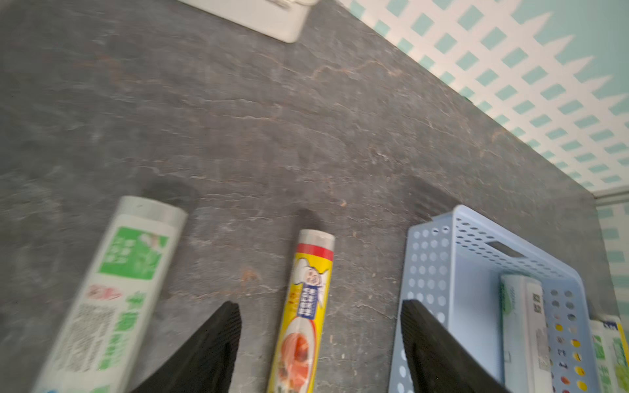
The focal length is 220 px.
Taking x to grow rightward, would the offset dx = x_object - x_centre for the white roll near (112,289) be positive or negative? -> Negative.
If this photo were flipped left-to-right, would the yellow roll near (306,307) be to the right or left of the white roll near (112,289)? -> Left.
